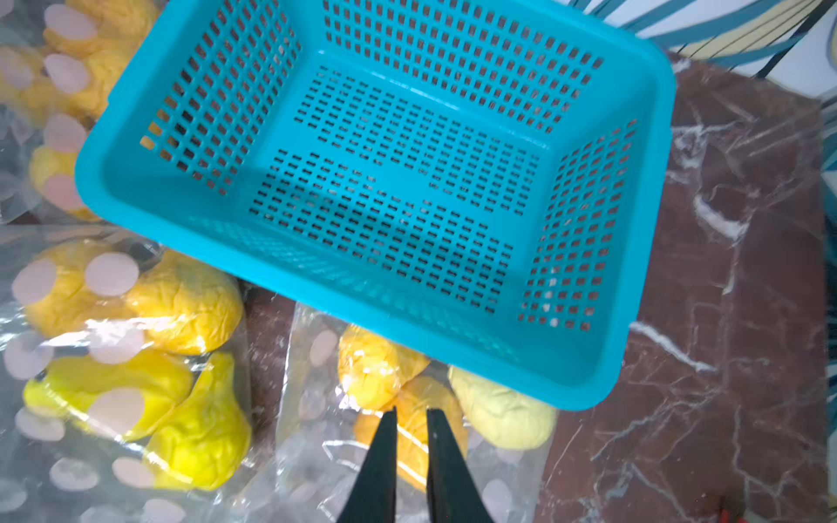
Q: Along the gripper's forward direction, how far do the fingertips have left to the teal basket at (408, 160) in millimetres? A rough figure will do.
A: 253 mm
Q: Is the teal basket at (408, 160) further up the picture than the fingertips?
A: yes
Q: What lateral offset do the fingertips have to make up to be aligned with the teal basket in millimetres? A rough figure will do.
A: 6 mm left
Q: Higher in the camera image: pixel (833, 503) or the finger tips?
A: the finger tips
